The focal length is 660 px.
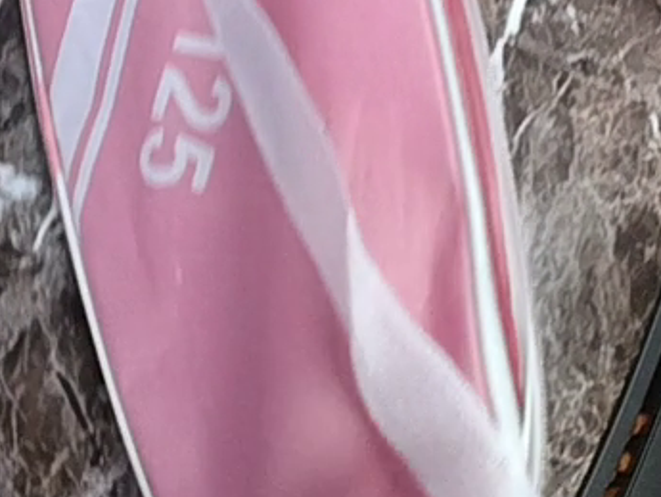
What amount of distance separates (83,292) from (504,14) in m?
0.176

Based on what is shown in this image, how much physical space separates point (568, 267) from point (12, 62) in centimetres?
18.9

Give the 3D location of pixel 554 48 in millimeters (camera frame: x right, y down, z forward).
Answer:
(85, -74, 231)

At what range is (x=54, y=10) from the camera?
0.176 metres

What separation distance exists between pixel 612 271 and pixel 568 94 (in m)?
0.067

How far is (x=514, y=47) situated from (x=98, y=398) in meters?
0.182

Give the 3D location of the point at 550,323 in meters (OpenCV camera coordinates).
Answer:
(0.071, 0.025, 0.203)

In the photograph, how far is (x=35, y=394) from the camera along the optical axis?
0.521 feet

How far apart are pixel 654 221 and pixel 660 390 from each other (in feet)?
0.204

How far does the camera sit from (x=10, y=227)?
0.547 ft

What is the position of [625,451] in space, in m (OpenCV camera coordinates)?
(0.102, 0.072, 0.206)

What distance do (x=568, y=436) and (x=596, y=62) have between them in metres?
0.141

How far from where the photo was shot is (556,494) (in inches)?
7.48

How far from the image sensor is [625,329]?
8.28 inches

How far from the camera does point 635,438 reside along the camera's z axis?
207mm

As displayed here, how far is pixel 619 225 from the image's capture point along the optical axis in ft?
0.721

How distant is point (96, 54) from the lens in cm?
17.1

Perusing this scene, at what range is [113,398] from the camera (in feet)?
0.529
